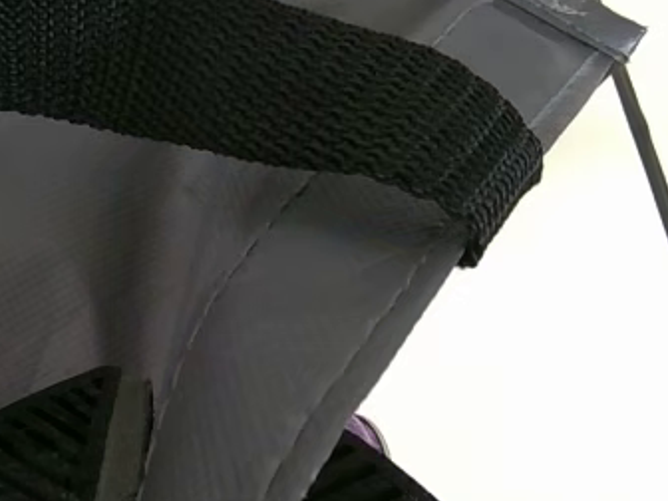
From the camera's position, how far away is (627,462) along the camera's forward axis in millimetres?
479

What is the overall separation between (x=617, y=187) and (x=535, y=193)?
0.07 m

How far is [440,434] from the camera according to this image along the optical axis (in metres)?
0.41

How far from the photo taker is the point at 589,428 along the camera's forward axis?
47.0 centimetres

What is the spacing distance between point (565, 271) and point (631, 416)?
0.10 meters

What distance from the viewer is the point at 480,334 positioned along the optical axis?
44.4 cm

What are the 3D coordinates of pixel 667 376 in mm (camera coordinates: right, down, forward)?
(207, 81, 517)

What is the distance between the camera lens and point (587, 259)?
19.97 inches

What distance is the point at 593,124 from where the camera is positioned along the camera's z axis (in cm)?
54.5

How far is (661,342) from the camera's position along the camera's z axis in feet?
1.72

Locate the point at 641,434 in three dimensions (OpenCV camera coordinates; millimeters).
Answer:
(184, 112, 491)

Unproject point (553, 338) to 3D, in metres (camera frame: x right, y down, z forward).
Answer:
(0.127, 0.053, 0.473)

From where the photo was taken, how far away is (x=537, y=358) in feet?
1.52

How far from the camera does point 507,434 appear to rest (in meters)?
0.43
